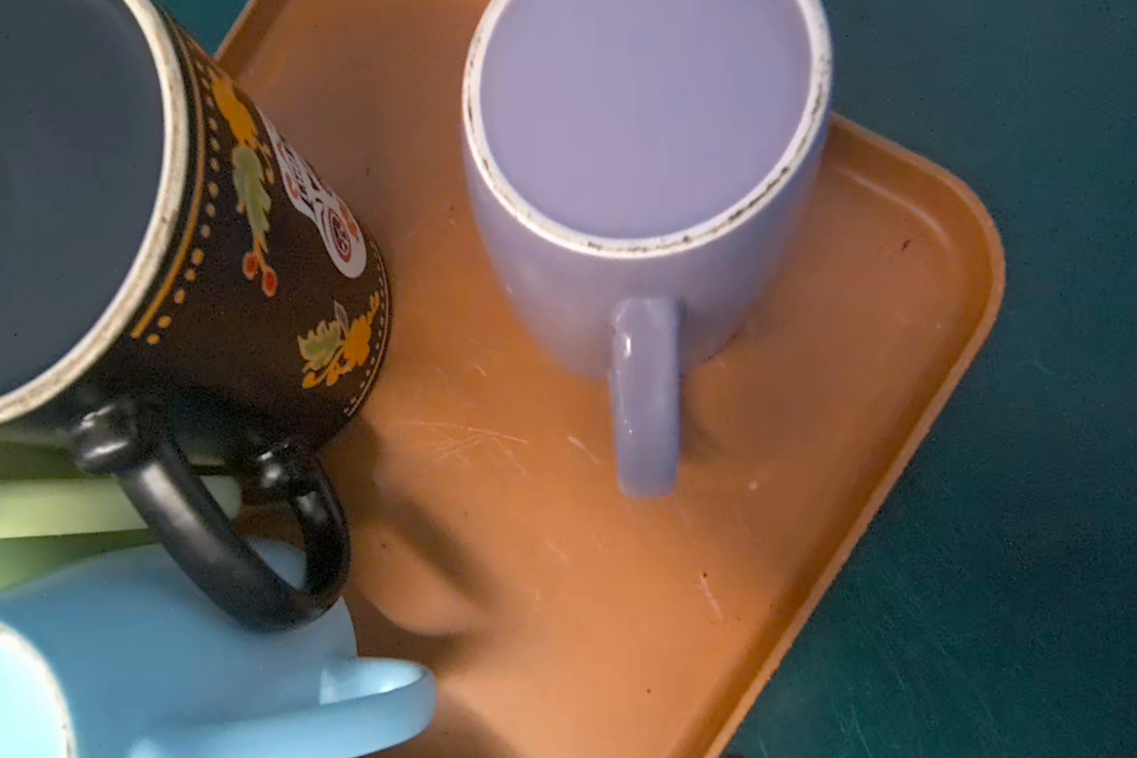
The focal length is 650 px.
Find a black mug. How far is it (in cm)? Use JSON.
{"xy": [80, 267], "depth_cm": 13.3}
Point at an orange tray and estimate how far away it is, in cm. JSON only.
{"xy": [600, 619], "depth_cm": 21.0}
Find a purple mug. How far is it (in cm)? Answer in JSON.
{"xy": [644, 96], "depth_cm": 13.3}
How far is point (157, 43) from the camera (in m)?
0.130
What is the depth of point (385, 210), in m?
0.240
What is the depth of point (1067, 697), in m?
0.183
